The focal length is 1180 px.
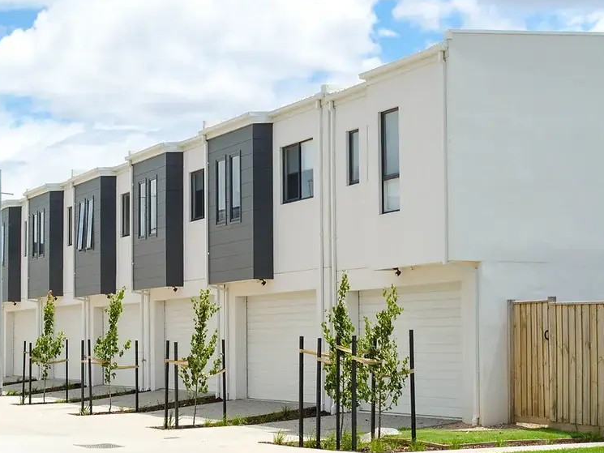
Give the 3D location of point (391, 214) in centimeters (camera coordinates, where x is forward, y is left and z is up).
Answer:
(2373, -178, 24)

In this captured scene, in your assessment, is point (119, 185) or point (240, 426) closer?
point (240, 426)

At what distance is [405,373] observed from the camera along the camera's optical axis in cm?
1962

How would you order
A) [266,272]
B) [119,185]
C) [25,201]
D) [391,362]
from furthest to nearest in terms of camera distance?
[25,201] → [119,185] → [266,272] → [391,362]

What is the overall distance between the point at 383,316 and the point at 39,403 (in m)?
18.7

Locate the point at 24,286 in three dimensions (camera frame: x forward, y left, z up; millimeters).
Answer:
(49579, 11639, -2519)

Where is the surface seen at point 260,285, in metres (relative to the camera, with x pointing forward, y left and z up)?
(30.23, 1.06, -1.51)

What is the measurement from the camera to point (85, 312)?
140 feet

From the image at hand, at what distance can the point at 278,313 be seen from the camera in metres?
30.1

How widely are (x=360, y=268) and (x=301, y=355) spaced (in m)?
5.14

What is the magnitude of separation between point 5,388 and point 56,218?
6781mm

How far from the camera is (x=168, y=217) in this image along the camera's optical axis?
34667mm

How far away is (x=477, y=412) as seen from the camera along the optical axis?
21.9m

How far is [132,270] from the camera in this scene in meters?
37.3

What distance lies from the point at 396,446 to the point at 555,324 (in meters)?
3.94

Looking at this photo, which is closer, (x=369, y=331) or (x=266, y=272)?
(x=369, y=331)

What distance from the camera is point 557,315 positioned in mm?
20728

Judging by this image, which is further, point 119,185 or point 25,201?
point 25,201

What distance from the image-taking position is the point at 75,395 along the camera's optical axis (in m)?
38.4

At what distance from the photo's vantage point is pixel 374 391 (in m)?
19.5

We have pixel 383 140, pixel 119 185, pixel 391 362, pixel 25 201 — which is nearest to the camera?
pixel 391 362

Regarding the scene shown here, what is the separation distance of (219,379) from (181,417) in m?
5.02

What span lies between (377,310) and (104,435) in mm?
6443
